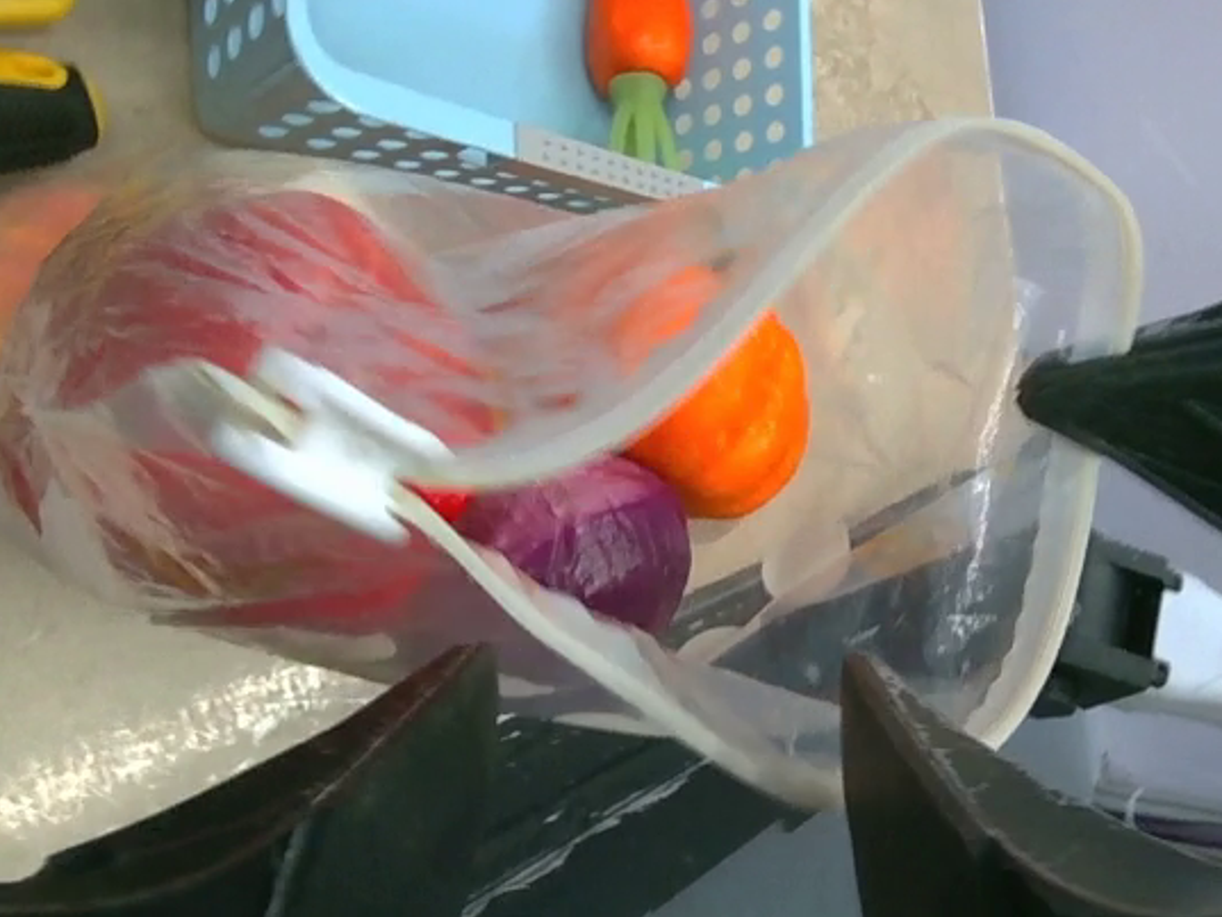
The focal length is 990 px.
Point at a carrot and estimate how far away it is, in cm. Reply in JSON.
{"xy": [640, 1], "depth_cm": 38.1}
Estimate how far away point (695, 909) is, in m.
0.443
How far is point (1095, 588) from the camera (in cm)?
45.1
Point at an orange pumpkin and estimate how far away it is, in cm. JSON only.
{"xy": [727, 444], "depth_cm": 24.1}
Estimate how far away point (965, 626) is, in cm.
24.1
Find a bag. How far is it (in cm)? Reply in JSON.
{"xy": [237, 360], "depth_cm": 13.4}
